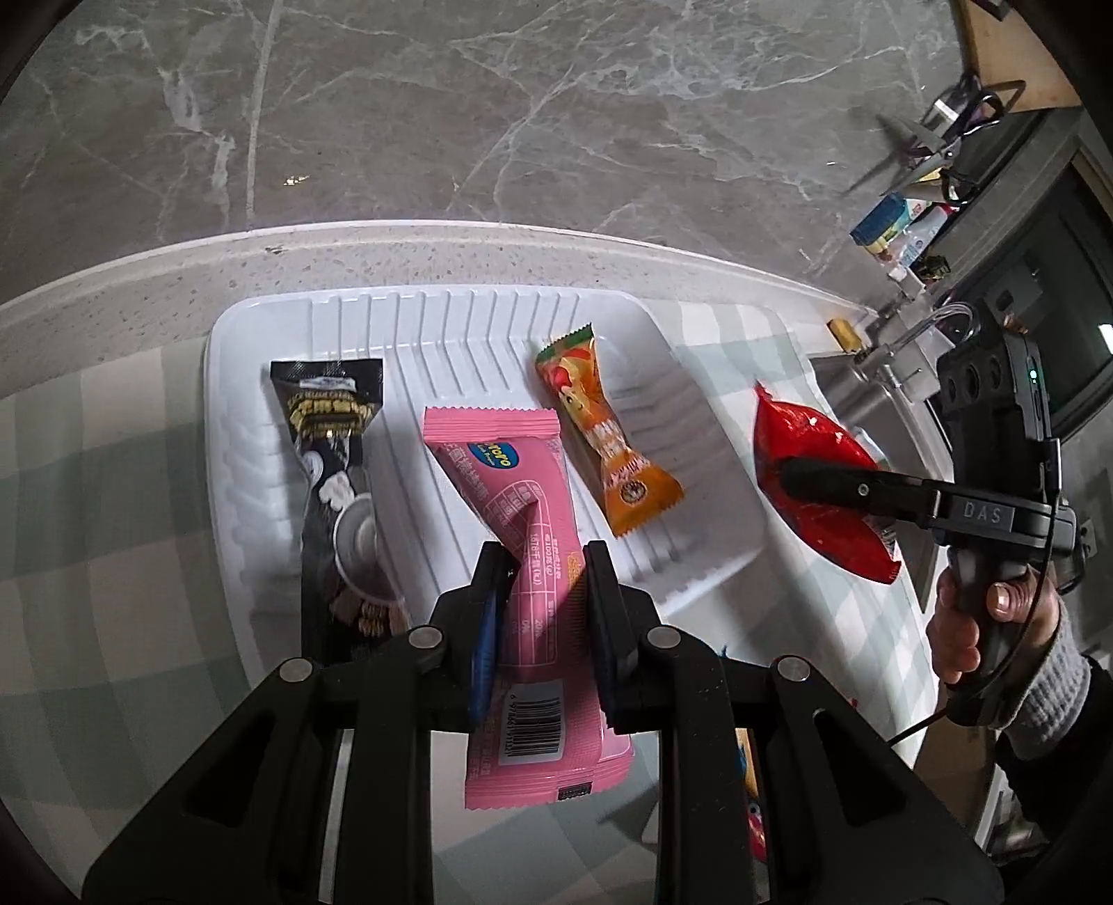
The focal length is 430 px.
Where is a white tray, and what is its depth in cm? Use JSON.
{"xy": [487, 314], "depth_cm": 24.0}
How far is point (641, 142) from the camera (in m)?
0.199
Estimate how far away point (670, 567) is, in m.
0.229
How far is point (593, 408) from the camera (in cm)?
22.5
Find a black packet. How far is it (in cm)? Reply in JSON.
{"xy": [333, 445], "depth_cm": 14.5}
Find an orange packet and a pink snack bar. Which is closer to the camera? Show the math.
Orange packet: at (602, 431), depth ~ 21.9 cm
Pink snack bar: at (518, 529), depth ~ 10.6 cm
Depths: 10.6 < 21.9
Closer: pink snack bar
